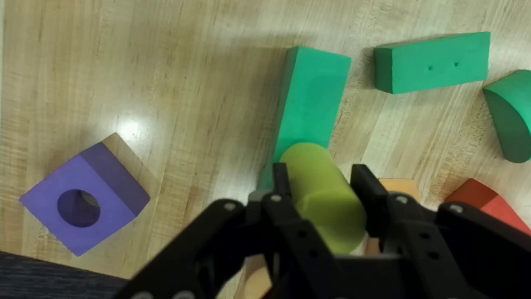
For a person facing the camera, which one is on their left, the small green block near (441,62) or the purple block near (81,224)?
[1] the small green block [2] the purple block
[1] the small green block
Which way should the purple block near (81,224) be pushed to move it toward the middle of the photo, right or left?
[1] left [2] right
[2] right
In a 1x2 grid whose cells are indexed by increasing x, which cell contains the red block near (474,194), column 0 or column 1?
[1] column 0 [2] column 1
[2] column 1
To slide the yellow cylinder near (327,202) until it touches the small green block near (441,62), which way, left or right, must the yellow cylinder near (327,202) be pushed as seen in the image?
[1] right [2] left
[1] right
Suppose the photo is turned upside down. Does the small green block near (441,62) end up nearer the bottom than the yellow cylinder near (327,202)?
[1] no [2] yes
[2] yes
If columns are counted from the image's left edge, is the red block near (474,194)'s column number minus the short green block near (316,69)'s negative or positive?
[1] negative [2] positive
[2] positive
